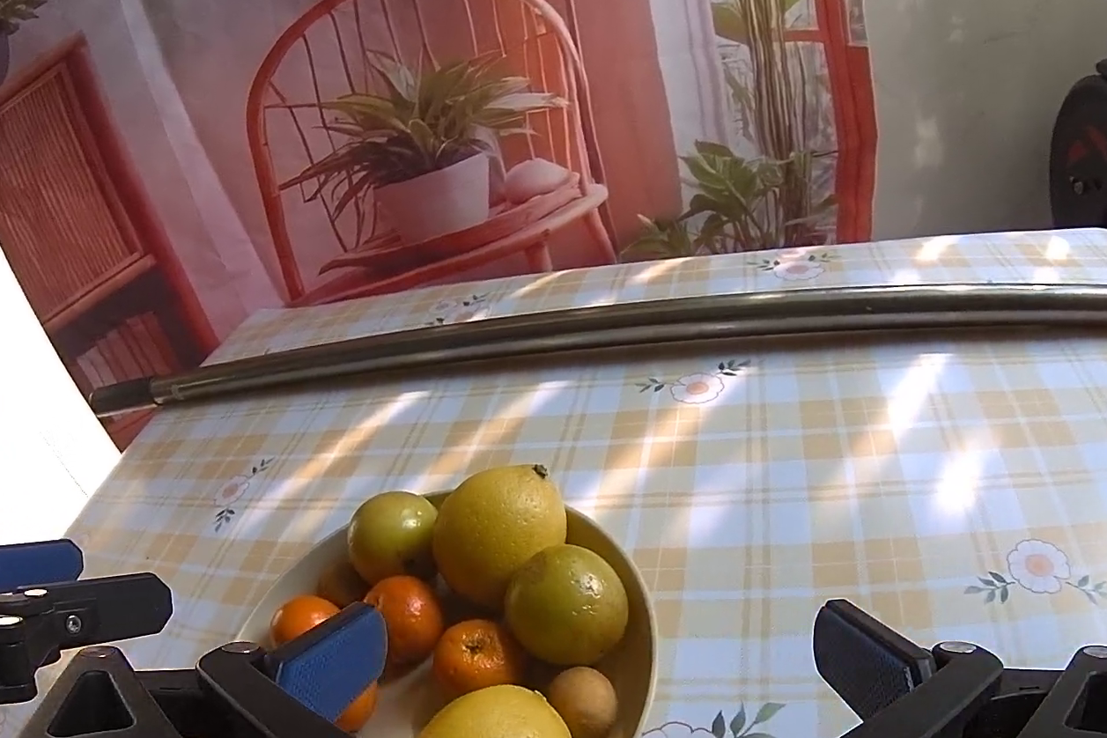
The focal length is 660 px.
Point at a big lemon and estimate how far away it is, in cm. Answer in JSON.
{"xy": [499, 537], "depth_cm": 25.7}
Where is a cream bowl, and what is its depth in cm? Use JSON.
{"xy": [645, 634], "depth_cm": 23.6}
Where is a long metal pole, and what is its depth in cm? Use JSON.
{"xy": [649, 330], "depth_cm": 41.6}
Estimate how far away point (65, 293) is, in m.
0.558
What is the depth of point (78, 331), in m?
0.588
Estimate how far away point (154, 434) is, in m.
0.501
